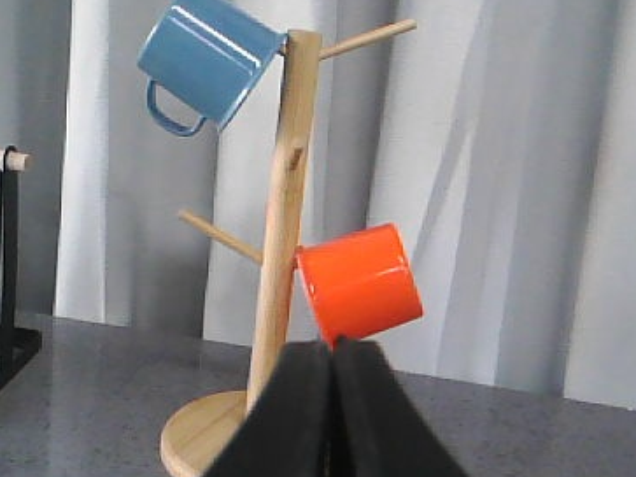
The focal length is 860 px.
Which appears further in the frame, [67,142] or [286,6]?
[67,142]

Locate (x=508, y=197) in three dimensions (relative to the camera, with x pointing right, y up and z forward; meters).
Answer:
(0.154, 0.033, 0.694)

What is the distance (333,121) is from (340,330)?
0.739ft

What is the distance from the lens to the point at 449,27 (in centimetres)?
64.9

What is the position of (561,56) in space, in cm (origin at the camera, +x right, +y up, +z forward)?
(19.0, 14.1, 66.6)

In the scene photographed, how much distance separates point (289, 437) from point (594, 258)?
2.136 feet

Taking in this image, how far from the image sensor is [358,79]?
0.708 meters

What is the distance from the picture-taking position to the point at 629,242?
26.84 inches

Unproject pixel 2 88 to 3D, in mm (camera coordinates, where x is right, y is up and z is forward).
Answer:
(-272, 129, 745)

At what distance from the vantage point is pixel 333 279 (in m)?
0.544

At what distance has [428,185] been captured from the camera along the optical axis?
2.265 ft

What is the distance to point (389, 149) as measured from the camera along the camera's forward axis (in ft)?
2.309

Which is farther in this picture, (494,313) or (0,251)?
(494,313)

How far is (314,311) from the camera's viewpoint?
544 mm

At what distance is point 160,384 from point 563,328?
0.339 meters

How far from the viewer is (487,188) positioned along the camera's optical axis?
68.9 cm

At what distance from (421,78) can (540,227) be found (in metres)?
0.160

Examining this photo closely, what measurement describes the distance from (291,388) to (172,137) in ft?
2.193

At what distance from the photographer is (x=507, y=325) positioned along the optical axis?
0.731 metres

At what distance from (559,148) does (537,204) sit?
49 mm

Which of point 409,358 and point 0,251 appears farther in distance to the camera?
point 409,358
